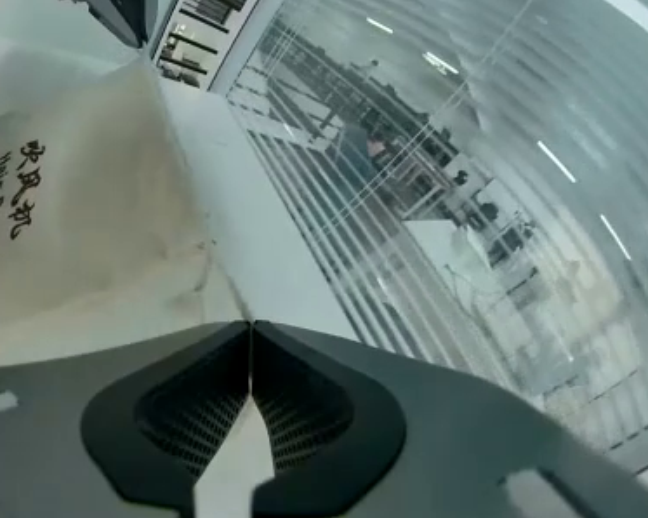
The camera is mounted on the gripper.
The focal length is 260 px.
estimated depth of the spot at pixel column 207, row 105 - 19 inches.
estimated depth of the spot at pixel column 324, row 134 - 17 inches.
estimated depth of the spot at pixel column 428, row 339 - 15 inches.
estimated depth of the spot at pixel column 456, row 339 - 14 inches.
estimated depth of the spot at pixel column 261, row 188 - 18 inches.
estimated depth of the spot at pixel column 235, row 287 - 12 inches.
